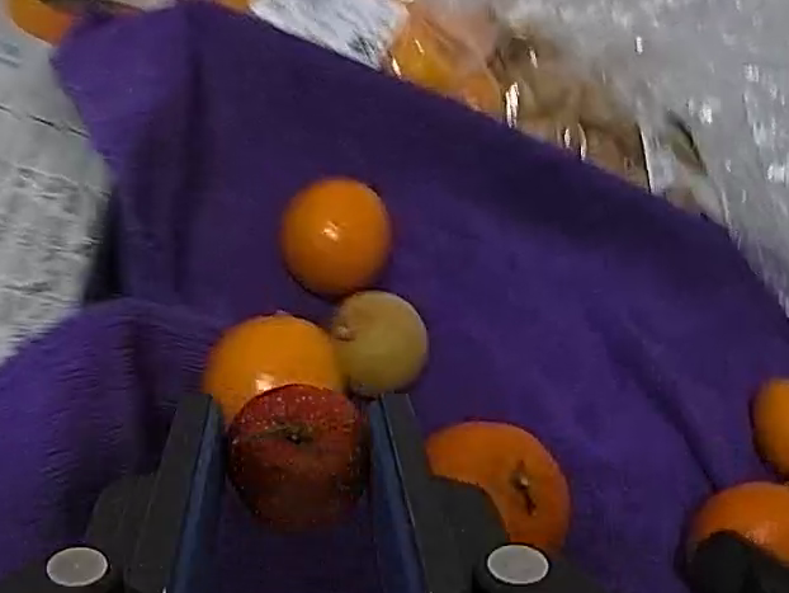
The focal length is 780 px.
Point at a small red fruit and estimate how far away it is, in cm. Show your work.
Pixel: (301, 439)
Endpoints: (297, 385), (297, 530)
Apparent span = 530 - 385 = 145 px
True span ≈ 2.2 cm
Distance from the camera = focal length * true span / apparent span = 780 * 2.2 / 145 = 11.8 cm
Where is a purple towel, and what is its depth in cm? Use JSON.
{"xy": [590, 314], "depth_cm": 28.2}
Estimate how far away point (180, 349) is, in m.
0.173
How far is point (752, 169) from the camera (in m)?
0.335
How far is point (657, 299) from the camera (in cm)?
30.9
